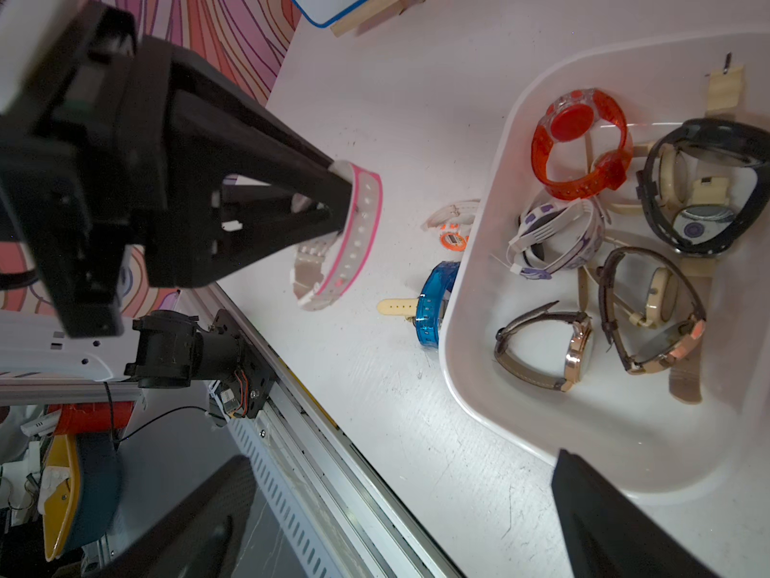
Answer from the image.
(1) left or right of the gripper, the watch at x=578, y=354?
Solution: right
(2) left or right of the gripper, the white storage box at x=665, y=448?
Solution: right
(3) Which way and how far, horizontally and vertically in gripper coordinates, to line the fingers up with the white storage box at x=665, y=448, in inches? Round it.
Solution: right: 6 inches, then down: 3 inches
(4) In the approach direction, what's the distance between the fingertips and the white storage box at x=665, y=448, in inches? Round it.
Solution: 3 inches
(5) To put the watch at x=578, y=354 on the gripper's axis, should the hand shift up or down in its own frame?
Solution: down
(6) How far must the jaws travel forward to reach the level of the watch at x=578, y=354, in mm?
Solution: 120 millimetres
